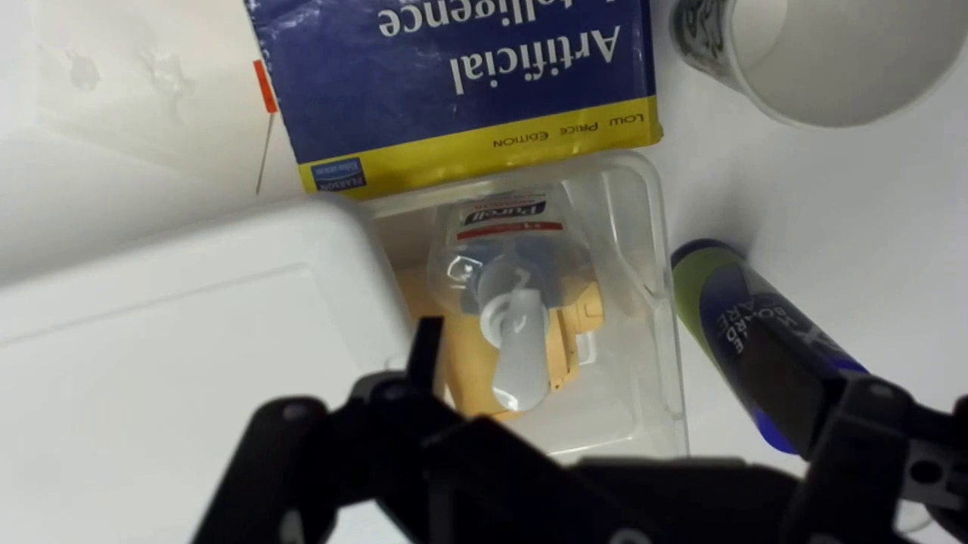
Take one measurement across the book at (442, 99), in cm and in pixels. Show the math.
Actual size: about 18.5 cm
Edges: (275, 99), (655, 99)
Apparent size = 655 - 275 = 380 px
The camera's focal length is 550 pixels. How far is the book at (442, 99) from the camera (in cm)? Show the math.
Distance = focal length * actual size / apparent size = 550 * 18.5 / 380 = 26.8 cm
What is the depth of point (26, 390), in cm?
23.1
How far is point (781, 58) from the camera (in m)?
0.286
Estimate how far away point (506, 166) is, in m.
0.284
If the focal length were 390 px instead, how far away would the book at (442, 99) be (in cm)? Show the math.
Distance = focal length * actual size / apparent size = 390 * 18.5 / 380 = 19.0 cm
